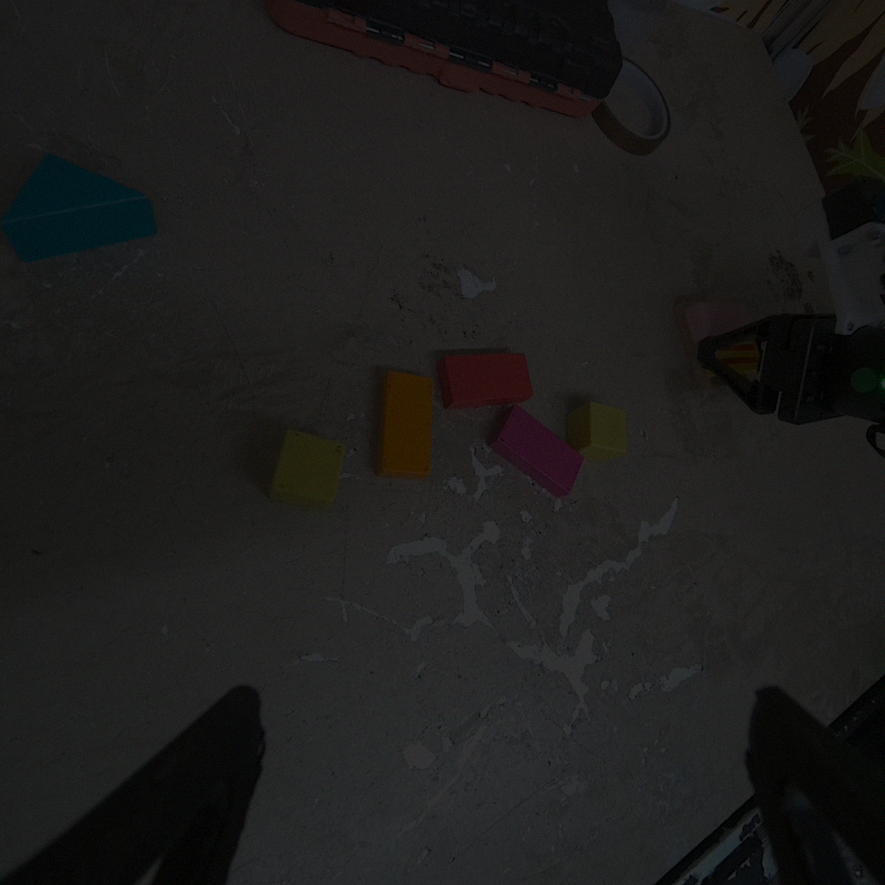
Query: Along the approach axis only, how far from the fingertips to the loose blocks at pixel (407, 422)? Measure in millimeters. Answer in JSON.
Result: {"answer_mm": 201}
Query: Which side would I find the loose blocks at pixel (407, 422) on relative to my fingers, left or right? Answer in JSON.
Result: {"answer": "left"}
